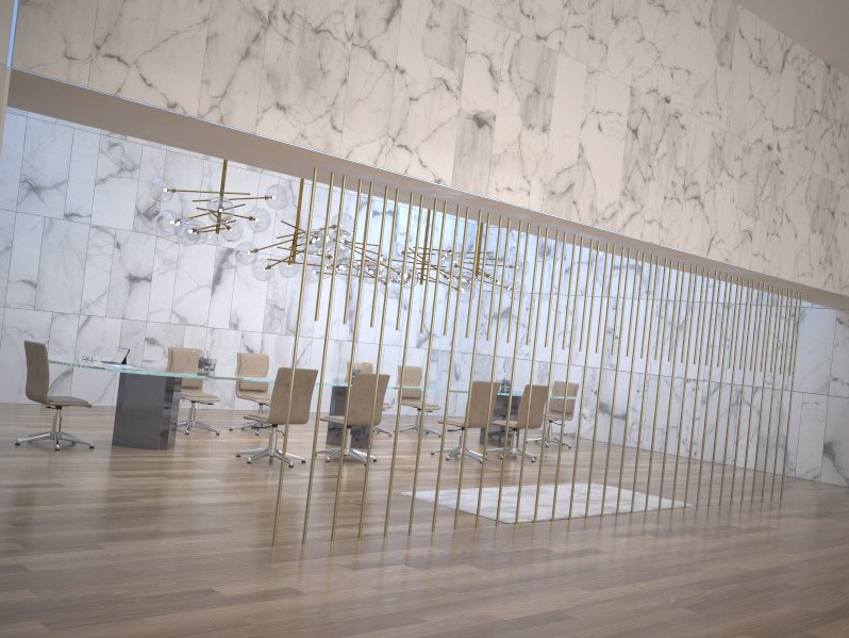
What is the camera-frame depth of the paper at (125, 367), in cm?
921.6
